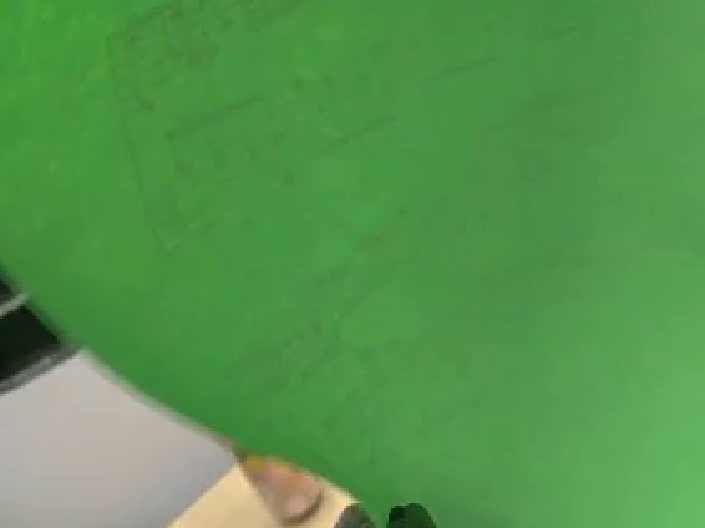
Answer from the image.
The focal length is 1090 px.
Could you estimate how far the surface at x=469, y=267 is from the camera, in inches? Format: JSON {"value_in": 6}
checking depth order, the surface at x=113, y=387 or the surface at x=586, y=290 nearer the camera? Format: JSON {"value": "surface at x=586, y=290"}
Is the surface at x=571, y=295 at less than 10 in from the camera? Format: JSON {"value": true}
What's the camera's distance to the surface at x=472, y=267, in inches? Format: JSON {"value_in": 6}
